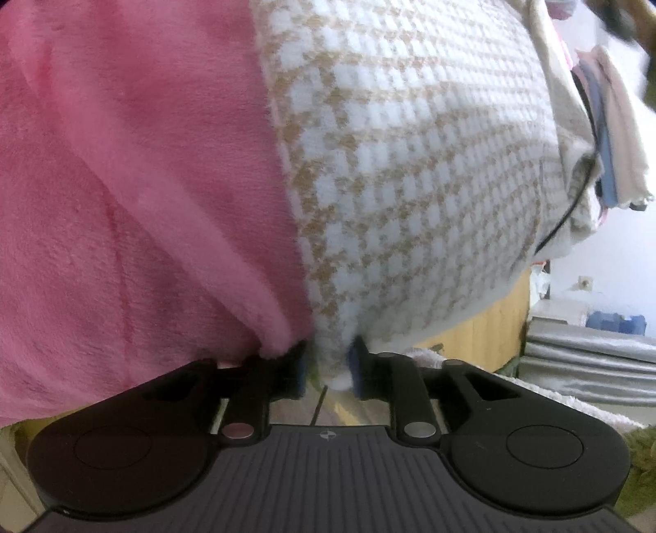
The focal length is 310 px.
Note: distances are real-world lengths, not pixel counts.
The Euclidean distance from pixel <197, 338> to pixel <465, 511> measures 99mm.
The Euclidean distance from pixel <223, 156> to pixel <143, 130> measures 30mm.
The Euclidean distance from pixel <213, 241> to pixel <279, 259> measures 23mm.
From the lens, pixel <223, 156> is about 90mm away.
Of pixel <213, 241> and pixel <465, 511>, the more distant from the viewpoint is pixel <213, 241>.
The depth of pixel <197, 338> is 104mm.
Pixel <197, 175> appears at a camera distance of 89mm.
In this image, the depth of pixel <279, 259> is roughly 105mm.
